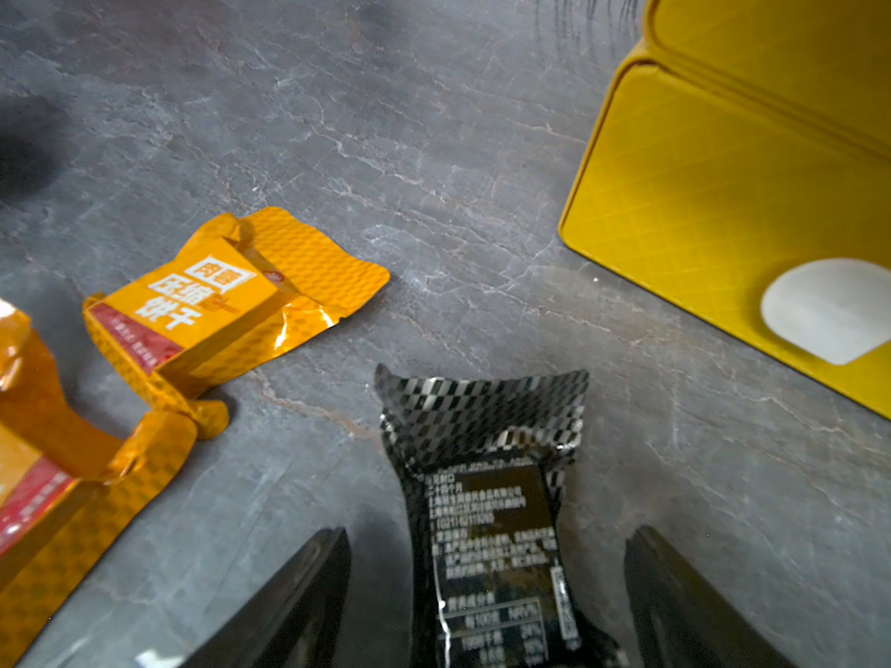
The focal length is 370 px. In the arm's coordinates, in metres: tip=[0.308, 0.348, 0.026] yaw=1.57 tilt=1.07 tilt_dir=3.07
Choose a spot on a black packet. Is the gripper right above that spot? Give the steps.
Black packet: pixel (483, 492)
Spot straight below the gripper: (489, 545)
Gap right in the picture ≈ -0.001 m
Gap up in the picture ≈ 0.011 m
Picture right, in the arm's axes = (cos(yaw), sin(yaw)) = (cos(1.57), sin(1.57)) = (0.001, 1.000)
Picture up, in the arm's axes = (-sin(yaw), cos(yaw)) = (-1.000, 0.001)
Move = gap right × picture right + gap up × picture up = -0.001 × (0.001, 1.000) + 0.011 × (-1.000, 0.001) = (-0.011, -0.001) m
Target = tip + move = (0.308, 0.348) + (-0.011, -0.001) = (0.297, 0.347) m
Distance to move = √((-0.011)² + (-0.001)²) = 0.011 m
Lined up (within 0.02 m)? 0.011 < 0.02, so yes
